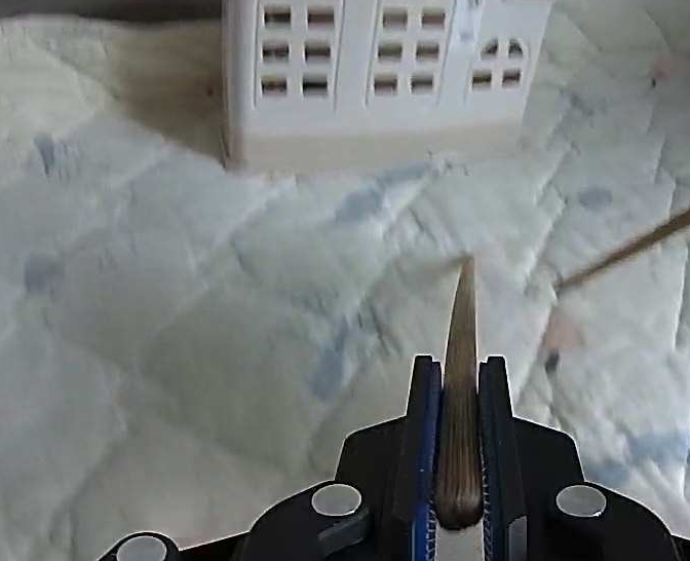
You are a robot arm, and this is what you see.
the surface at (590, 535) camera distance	71 mm
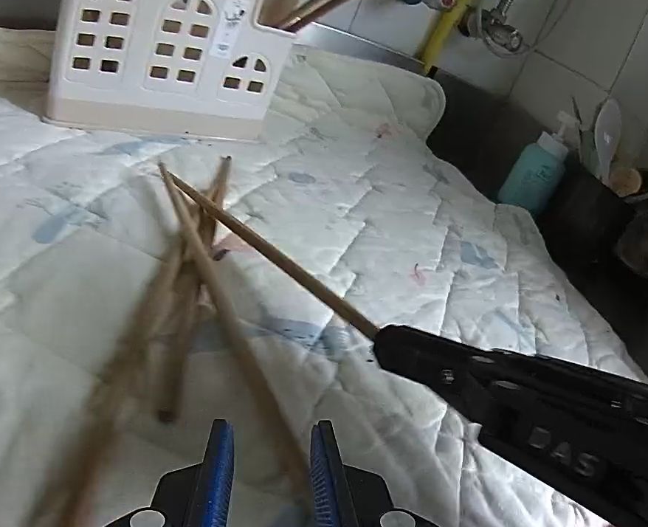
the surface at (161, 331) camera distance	181 mm
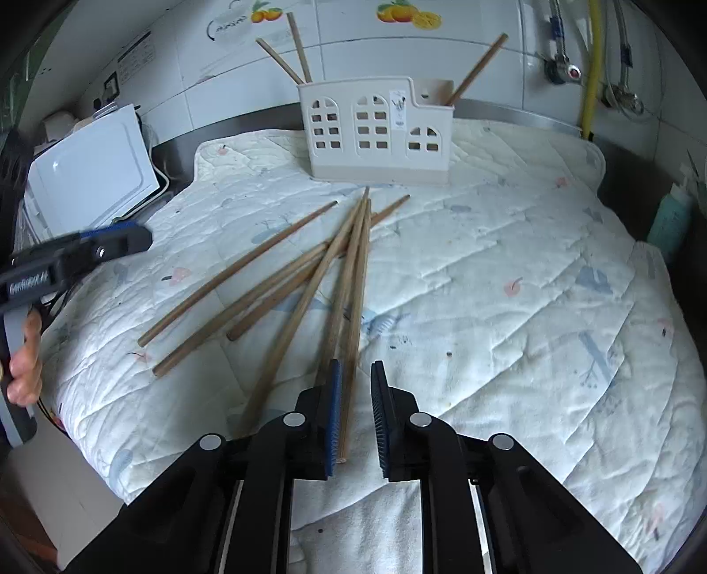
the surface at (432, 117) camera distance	253 mm
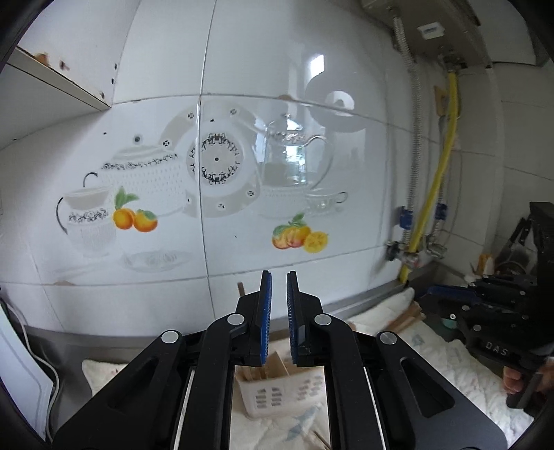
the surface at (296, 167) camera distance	297 mm
